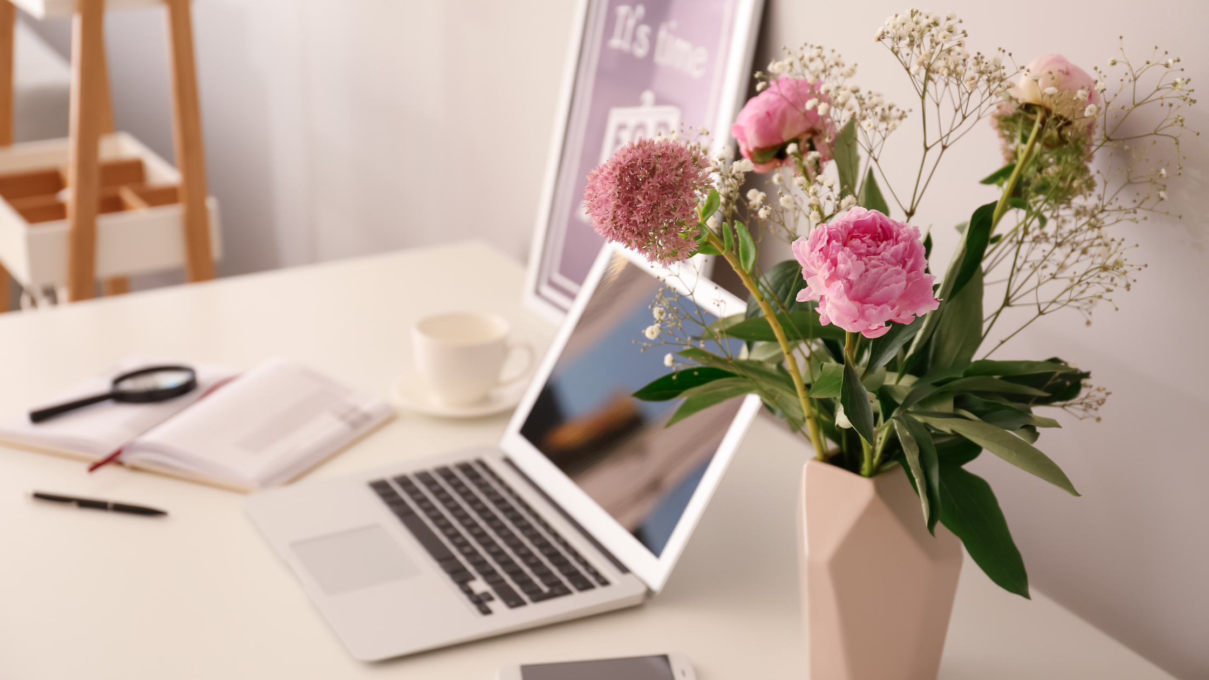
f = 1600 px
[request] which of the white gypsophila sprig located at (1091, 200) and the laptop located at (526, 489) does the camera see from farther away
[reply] laptop
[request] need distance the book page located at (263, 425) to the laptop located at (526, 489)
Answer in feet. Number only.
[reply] 0.9
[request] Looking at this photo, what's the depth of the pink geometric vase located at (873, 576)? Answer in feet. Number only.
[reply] 3.5
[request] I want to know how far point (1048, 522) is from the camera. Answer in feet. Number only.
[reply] 4.2
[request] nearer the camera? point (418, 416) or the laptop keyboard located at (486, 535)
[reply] laptop keyboard located at (486, 535)
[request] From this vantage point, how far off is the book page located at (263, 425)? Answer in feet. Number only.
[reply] 4.8
